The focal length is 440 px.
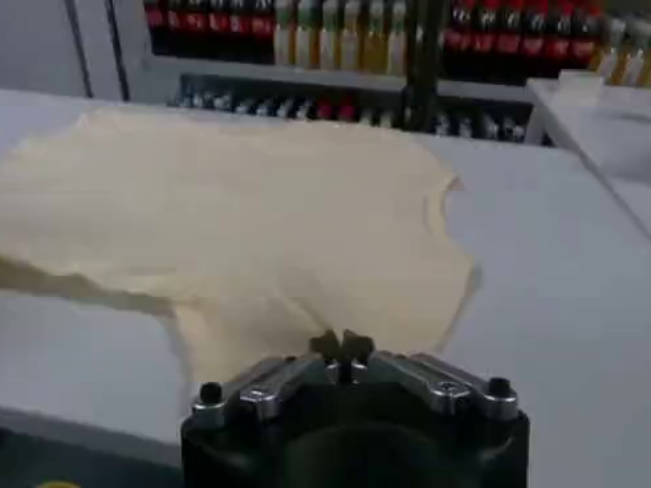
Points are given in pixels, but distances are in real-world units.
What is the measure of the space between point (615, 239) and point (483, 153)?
254mm

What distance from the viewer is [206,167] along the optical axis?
0.568m

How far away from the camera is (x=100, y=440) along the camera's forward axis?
0.827 ft

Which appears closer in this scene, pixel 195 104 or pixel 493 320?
pixel 493 320

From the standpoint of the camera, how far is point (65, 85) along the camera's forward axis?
2236 mm

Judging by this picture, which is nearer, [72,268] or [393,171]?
[72,268]

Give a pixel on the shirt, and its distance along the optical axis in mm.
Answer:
(232, 224), 451 mm

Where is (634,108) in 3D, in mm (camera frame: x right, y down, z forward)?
(698, -307, 982)

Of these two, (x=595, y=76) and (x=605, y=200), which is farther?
(x=595, y=76)

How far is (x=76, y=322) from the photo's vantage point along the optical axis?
323mm

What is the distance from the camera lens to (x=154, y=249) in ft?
1.330

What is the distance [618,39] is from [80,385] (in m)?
1.556

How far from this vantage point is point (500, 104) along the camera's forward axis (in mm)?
1537

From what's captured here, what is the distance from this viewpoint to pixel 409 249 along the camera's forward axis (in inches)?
16.96

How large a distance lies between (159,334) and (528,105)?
153.2 cm

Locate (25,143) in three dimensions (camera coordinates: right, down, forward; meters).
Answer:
(-0.408, -0.136, 0.598)

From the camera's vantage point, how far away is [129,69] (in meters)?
1.456

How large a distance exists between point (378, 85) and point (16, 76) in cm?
198.9
